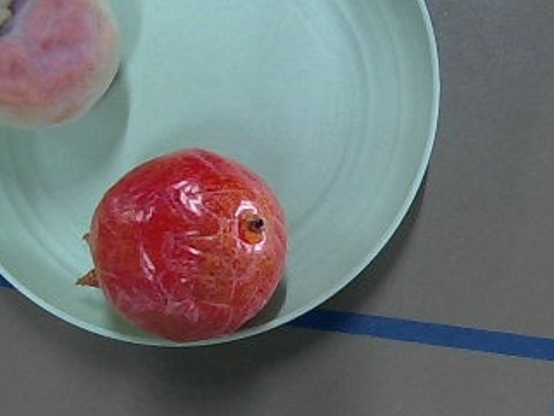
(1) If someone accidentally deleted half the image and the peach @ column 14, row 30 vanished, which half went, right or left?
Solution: Left.
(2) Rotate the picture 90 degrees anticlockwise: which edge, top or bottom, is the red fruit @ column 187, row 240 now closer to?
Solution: Bottom.
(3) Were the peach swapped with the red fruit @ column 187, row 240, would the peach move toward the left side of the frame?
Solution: No.
